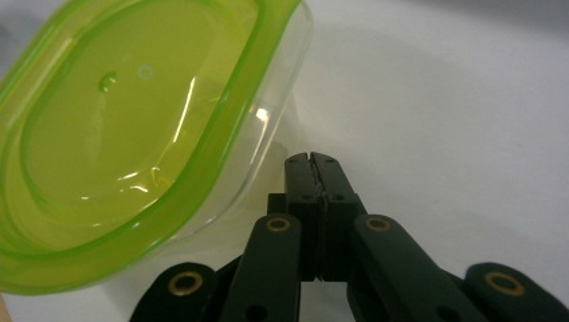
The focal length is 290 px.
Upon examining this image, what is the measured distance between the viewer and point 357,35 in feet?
0.453

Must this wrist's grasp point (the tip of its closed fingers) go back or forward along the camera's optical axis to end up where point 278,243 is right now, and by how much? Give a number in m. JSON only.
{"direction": "back", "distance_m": 0.048}

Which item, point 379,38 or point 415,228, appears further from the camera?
point 379,38

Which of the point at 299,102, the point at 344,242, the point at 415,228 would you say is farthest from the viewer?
the point at 299,102

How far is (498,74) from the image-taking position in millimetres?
112

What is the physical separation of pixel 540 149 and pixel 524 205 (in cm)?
2.1

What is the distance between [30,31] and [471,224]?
319mm

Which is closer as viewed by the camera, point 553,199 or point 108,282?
point 553,199

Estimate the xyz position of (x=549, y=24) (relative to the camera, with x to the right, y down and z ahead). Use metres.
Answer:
(0.103, -0.053, 0.113)

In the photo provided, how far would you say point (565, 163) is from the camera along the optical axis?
0.311ft

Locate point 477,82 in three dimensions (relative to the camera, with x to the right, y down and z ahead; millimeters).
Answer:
(75, -31, 113)

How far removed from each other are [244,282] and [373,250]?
28mm

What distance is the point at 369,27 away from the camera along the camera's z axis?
138 mm

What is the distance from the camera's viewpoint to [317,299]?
0.084 metres

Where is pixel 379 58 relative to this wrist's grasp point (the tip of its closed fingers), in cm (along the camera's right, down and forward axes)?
(3.4, -5.2, 1.8)

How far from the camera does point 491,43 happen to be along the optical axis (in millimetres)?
117

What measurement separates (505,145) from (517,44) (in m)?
0.044

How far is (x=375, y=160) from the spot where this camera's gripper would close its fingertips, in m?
0.027

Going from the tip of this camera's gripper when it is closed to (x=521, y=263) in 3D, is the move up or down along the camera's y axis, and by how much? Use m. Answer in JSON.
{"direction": "down", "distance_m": 0.025}

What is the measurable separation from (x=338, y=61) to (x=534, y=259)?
0.103 metres

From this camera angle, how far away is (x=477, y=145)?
105mm

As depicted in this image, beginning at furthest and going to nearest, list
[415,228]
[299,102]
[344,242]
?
[299,102] > [415,228] > [344,242]

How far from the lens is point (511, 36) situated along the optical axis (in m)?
0.116

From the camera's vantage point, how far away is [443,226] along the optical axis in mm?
98

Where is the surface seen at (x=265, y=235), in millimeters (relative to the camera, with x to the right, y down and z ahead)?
(-4, 17, 67)
